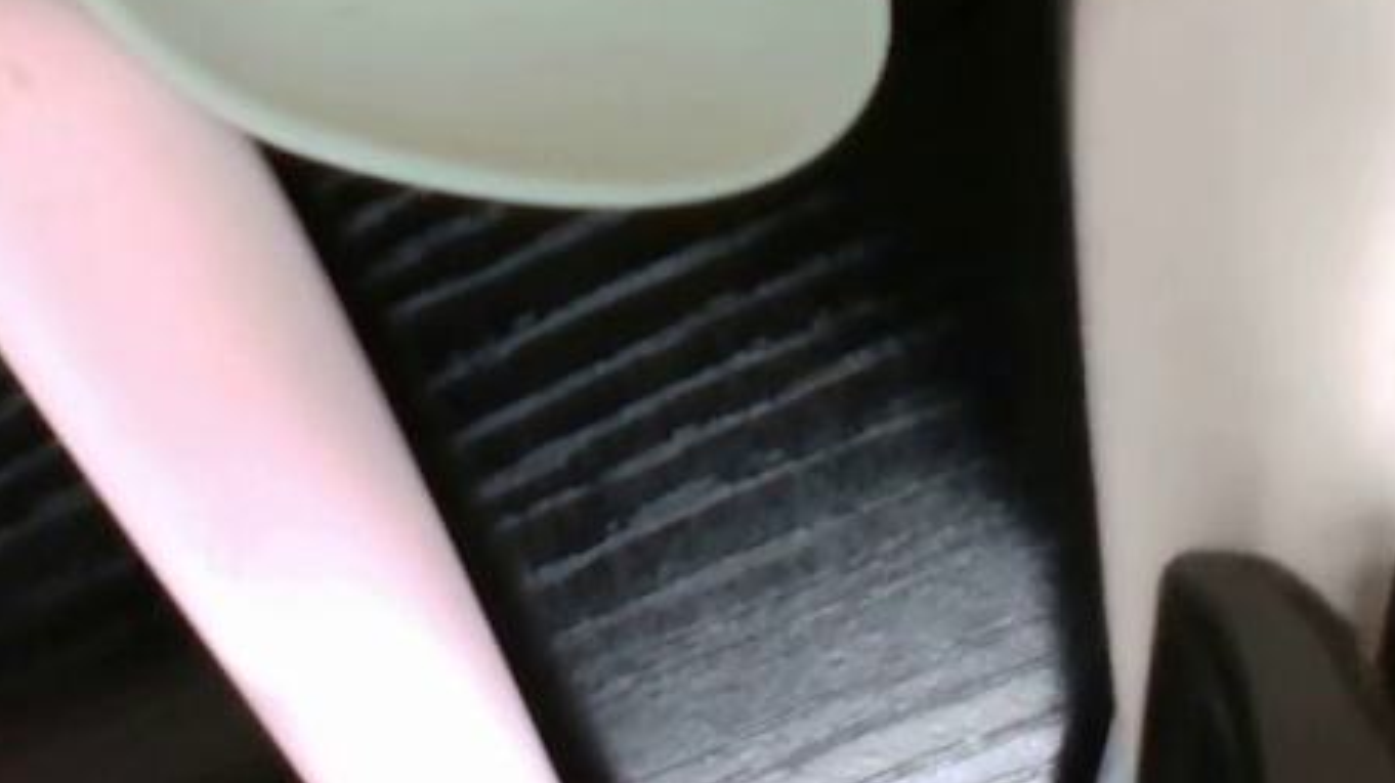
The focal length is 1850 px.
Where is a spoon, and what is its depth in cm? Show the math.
Position in the image: (121, 247)
Endpoints: (142, 548), (377, 385)
Size in the image = sqrt((377 - 142)**2 + (548 - 385)**2) = 286 px
Physical size ~ 1.9 cm
Distance from the camera = focal length * physical size / size in the image = 1850 * 1.9 / 286 = 12.3 cm
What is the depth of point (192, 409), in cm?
12.2
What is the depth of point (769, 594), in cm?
13.4
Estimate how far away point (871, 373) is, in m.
0.129
